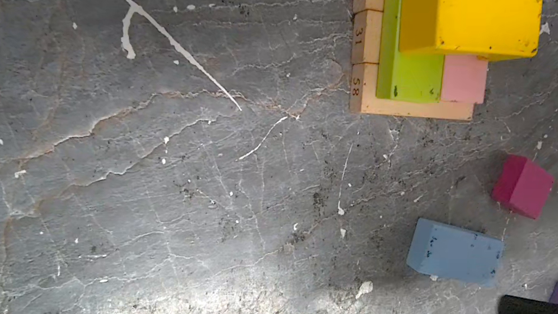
**Question:** In a photo editor, should I drag the magenta cube seen at <522, 185> right or left to bring it horizontally closer to the lime bar?
**Answer:** Left

**Question:** Would a hand coming straight in from the left edge of the frame pass the lime bar's horizontal position before reaching the magenta cube seen at <522, 185>'s?
**Answer:** Yes

**Question:** Leaving out the nearer of the yellow block seen at <475, 15> and the magenta cube seen at <522, 185> to the camera, is the yellow block seen at <475, 15> the one left?
**Answer:** No

**Question:** After rotating the image 180 degrees, would the pink block seen at <464, 80> be shown lower than the magenta cube seen at <522, 185>?
**Answer:** Yes

**Question:** Which border of the image, left or right, is nearer to the yellow block seen at <475, 15>?
**Answer:** Right

